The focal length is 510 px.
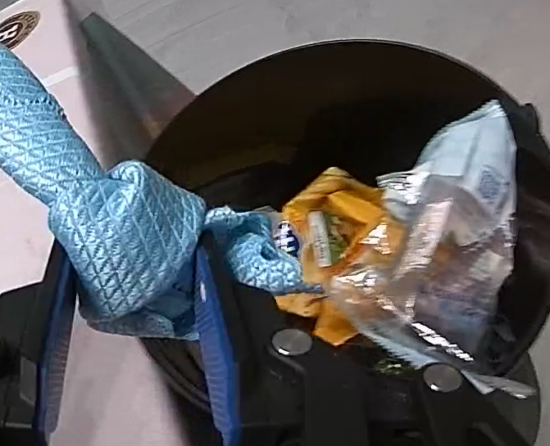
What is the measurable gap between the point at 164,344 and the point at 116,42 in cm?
47.1

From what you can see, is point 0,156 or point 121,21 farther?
point 121,21

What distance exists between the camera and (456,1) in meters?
0.953

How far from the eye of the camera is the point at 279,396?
80 mm

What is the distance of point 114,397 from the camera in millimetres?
210

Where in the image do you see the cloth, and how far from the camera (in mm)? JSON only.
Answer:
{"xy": [81, 186], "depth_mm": 107}

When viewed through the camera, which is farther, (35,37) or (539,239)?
(35,37)

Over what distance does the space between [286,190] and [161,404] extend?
0.638ft

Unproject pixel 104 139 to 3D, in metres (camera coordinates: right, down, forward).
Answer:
(-0.114, -0.055, 0.321)

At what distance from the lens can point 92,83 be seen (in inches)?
14.38

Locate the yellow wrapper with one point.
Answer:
[343, 235]

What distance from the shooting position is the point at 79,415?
20.6 cm

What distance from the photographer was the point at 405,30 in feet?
3.092

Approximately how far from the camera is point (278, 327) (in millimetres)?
94

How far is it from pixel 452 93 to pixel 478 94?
0.063 feet

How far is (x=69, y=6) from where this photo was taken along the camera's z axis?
461 millimetres

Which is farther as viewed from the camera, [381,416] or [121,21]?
[121,21]

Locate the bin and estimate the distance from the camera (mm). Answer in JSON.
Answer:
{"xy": [547, 210], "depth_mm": 217}

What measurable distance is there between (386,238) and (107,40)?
0.457 metres

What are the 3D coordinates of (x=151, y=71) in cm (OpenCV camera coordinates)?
(-15.7, -19.5, 61.6)
